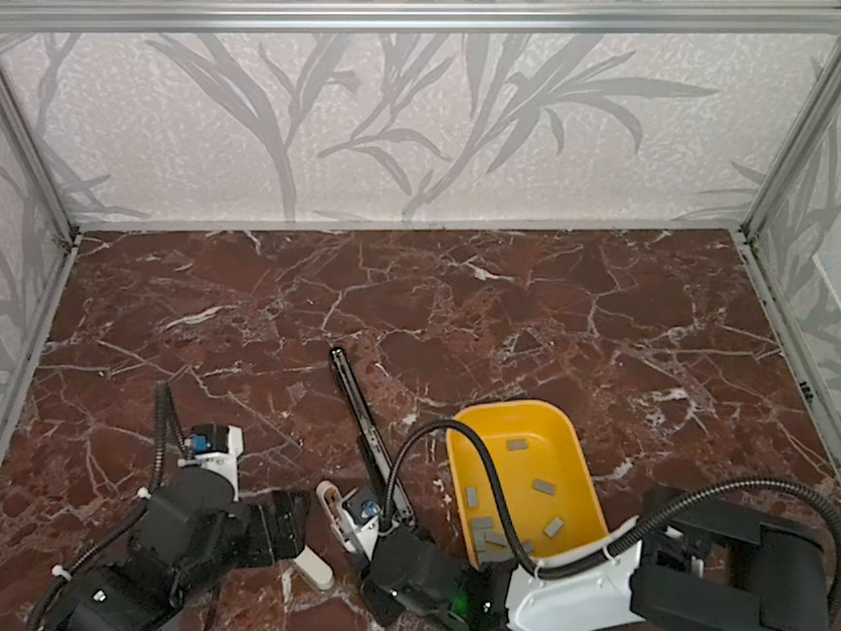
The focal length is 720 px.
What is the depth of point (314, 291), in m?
1.15
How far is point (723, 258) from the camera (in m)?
1.21
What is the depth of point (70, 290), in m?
1.17
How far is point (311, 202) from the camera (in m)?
1.25
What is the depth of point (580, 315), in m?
1.13
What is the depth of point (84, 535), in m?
0.90
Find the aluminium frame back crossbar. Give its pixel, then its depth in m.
(354, 16), 0.982 m
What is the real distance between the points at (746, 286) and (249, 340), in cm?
79.5
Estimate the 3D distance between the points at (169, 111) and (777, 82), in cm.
91.3
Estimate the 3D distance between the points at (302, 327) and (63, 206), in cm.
47.2
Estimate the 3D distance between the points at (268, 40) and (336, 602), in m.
0.74
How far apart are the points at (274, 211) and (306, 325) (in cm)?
25.5
